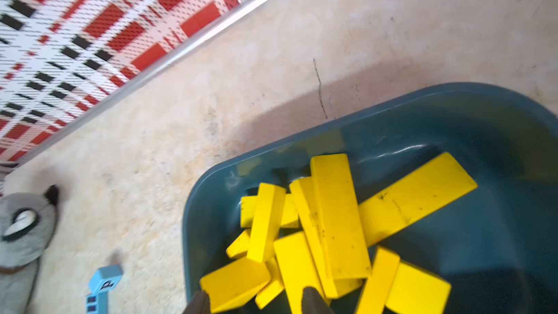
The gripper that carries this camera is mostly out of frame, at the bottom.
Is the dark teal plastic bin at column 449, row 93 on the gripper's right or left side?
right

What's the approach distance from the fingertips to the dark teal plastic bin at column 449, row 93 in inches?
3.0

Looking at the wrist feed, should the fingers be moved up or down to point at the dark teal plastic bin at column 449, row 93?
up

